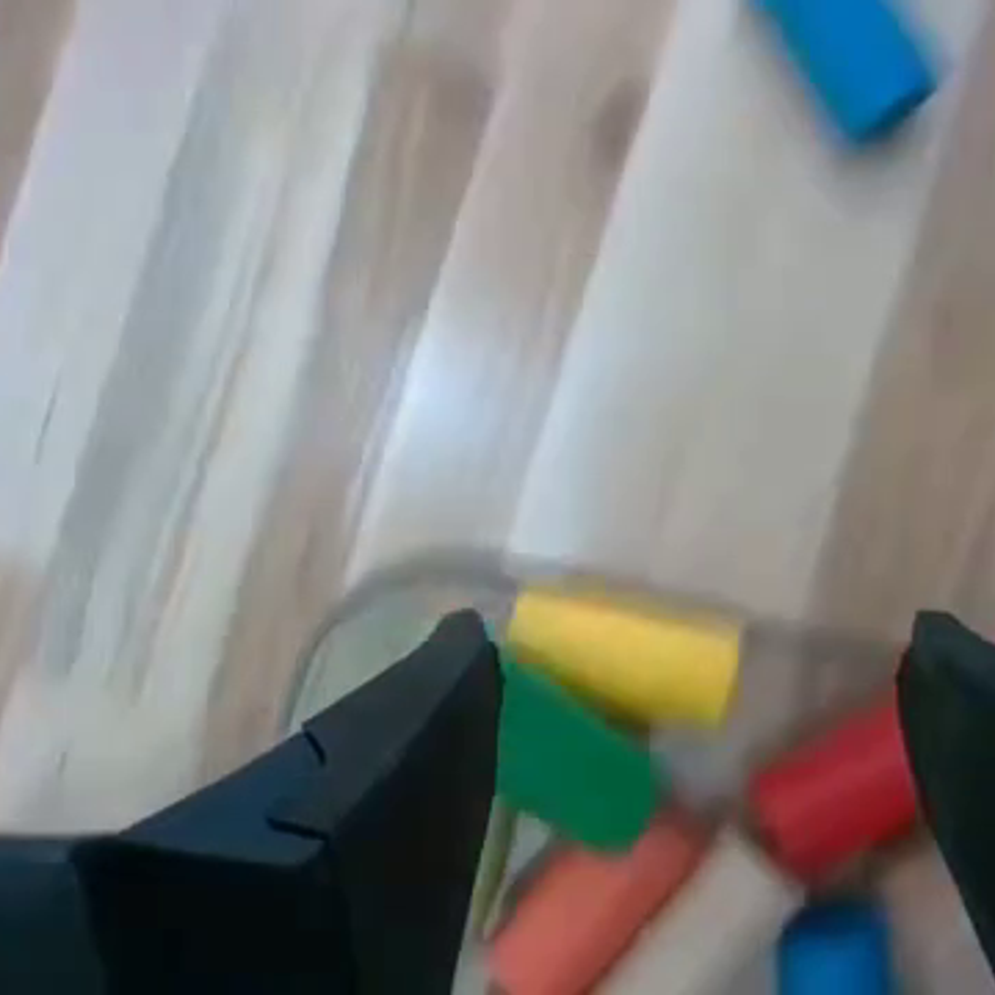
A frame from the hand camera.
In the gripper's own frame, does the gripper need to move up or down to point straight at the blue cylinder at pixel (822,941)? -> The gripper should go down.
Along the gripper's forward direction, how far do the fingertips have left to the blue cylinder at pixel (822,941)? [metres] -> 0.089 m more.
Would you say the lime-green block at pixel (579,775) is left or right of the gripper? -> Looks like left.
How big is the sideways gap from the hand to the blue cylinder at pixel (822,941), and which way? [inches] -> It comes to 1.8 in right.
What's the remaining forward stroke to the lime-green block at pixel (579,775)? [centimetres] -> It's 9.3 cm.
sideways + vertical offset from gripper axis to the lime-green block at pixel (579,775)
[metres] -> It's 0.019 m left and 0.086 m down.
